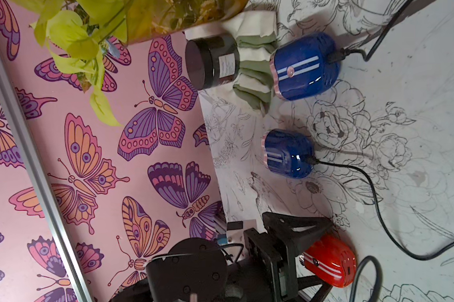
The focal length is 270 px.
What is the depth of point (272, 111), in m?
0.374
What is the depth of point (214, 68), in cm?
38.5
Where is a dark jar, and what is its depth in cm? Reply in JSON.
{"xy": [211, 53], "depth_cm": 38.0}
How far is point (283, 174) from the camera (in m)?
0.341
